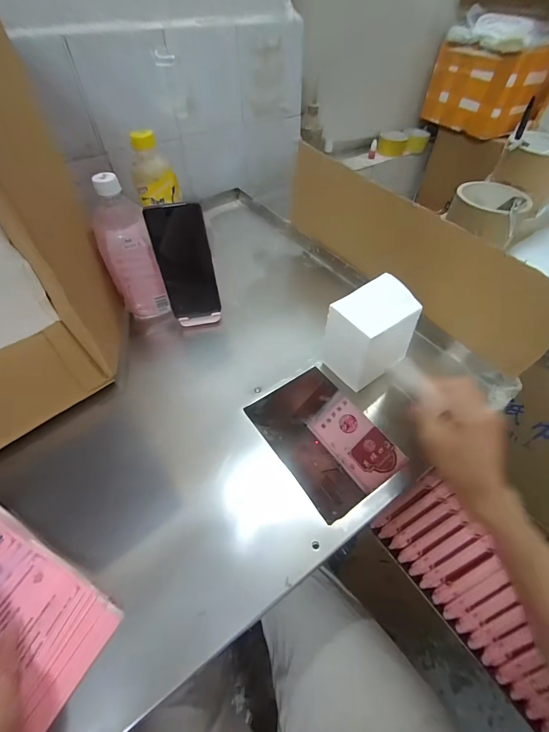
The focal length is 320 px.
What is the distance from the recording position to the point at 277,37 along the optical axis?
618mm

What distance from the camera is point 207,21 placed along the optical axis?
21.08 inches

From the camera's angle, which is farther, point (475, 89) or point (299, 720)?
point (475, 89)

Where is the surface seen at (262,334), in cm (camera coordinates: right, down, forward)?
(-2.2, -5.9, 59.3)

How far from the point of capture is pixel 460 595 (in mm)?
361

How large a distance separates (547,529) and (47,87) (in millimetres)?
1127

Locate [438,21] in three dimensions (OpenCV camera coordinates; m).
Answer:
(0.453, -0.951, 0.873)

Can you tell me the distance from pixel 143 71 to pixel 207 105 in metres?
0.122

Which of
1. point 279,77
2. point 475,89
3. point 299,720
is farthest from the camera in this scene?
point 475,89

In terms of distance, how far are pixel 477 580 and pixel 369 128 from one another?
1.177m

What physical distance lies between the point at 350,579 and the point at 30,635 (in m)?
0.812

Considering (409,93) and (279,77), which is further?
(409,93)

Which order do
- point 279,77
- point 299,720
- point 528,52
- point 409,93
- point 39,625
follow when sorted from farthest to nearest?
point 409,93, point 528,52, point 279,77, point 299,720, point 39,625

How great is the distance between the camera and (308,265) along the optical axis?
61.3 centimetres

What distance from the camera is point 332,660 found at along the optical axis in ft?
1.298

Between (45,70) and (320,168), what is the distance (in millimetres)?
427

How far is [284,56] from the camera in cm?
64.7

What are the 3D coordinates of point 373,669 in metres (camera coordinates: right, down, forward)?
(0.118, 0.362, 0.377)

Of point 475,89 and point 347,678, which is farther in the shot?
point 475,89

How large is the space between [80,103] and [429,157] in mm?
1045

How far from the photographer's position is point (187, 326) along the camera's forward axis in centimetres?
51.6

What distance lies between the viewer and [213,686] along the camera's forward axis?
0.409 m

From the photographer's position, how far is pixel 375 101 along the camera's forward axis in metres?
0.950
